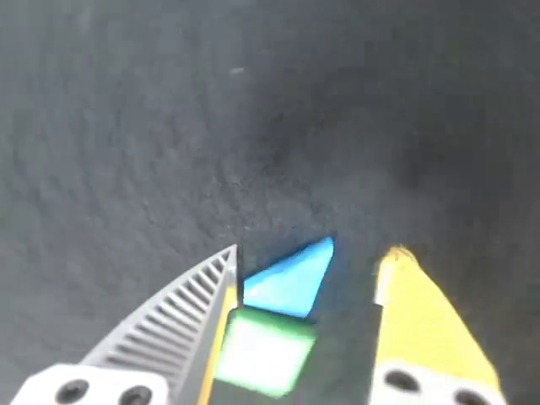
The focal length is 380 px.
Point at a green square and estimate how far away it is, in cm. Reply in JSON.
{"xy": [262, 349], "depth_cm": 15.0}
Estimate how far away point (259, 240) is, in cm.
15.4
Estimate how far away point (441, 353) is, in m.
0.083
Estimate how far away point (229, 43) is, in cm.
12.5
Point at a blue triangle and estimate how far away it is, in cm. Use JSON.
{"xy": [287, 281], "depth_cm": 15.3}
